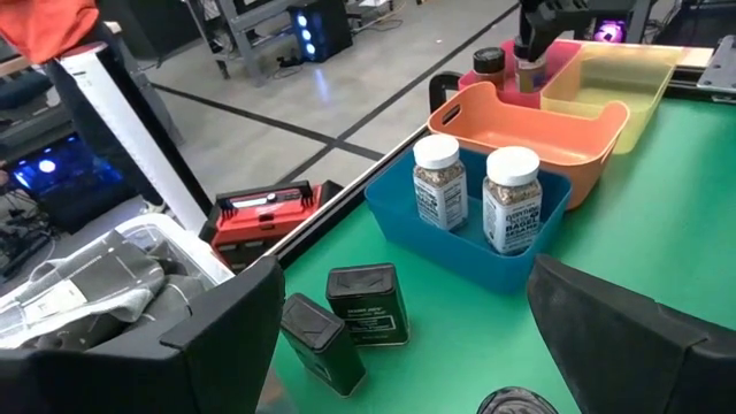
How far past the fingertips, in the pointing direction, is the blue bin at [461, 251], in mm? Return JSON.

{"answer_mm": 221}

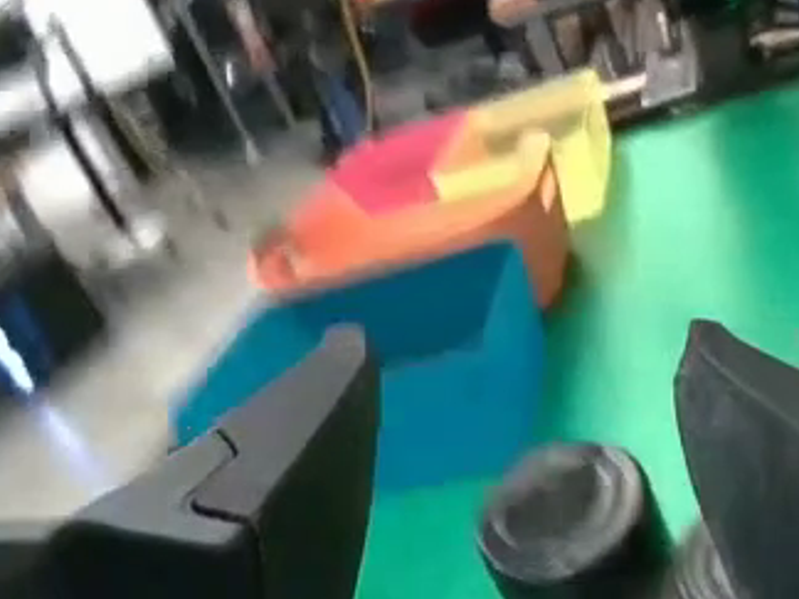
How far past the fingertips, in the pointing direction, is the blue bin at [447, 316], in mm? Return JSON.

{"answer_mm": 346}

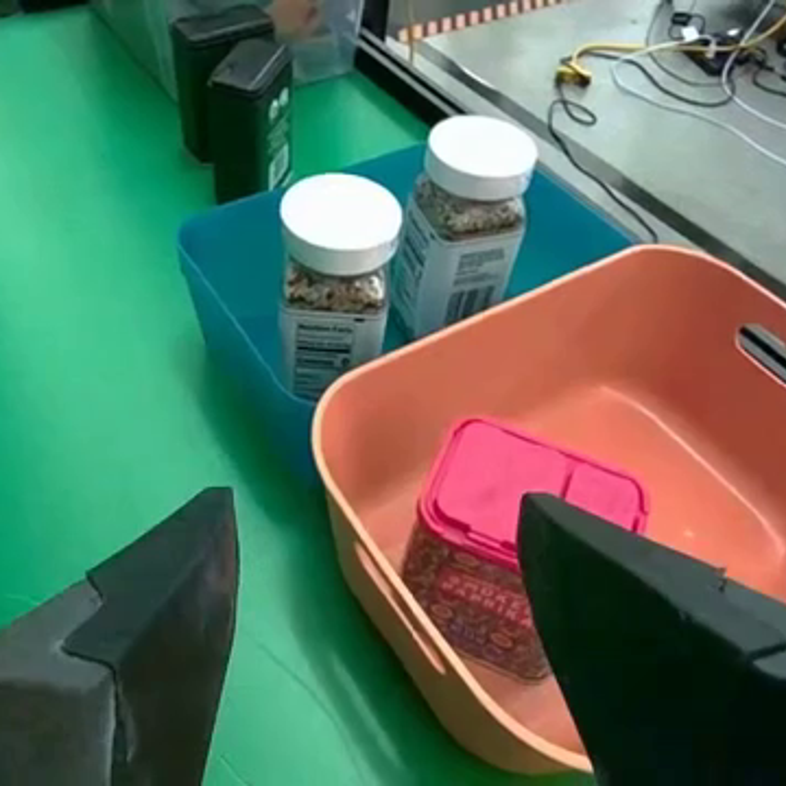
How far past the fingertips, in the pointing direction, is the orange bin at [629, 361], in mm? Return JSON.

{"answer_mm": 228}

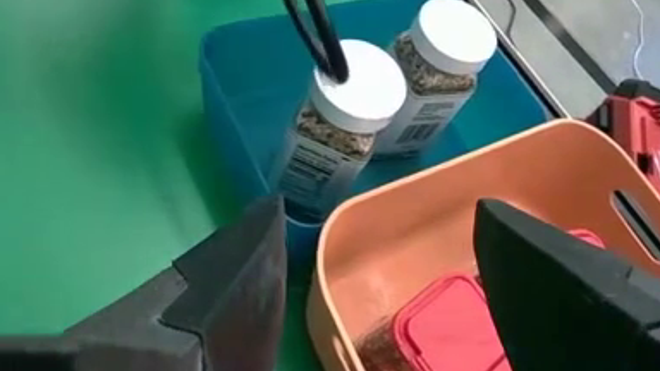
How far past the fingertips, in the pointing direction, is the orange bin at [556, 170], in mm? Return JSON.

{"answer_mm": 216}

